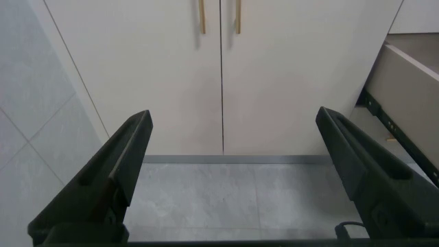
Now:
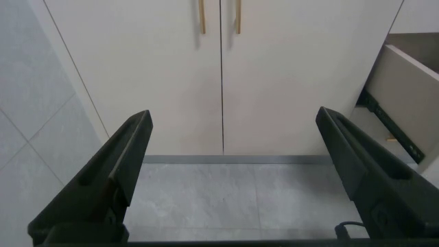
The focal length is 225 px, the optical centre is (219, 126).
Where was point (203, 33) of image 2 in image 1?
[203, 33]
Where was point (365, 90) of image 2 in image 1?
[364, 90]
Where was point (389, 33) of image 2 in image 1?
[389, 32]
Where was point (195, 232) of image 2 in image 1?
[195, 232]
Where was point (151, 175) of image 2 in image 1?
[151, 175]
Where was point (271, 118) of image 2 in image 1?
[271, 118]
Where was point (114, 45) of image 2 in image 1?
[114, 45]
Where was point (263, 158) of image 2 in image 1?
[263, 158]
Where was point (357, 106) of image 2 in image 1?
[357, 106]
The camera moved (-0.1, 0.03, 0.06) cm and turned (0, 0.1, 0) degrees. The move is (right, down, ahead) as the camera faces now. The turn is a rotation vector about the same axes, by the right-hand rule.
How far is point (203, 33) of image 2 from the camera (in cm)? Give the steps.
Match in image 1: (203, 33)
Lens distortion: small
With the camera's turn undone = (203, 33) rotated by (0, -0.1, 0) degrees = (203, 33)
Parallax in x = 203 - 203 = 0 px, too small to triangulate
Depth by eye: about 53.0 cm
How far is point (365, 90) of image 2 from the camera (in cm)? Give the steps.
Match in image 1: (364, 90)
Lens distortion: small
With the camera's turn undone = (364, 90) rotated by (0, -0.1, 0) degrees = (363, 90)
Parallax in x = 363 - 365 = -2 px, too small to triangulate
Depth by eye: about 66.1 cm
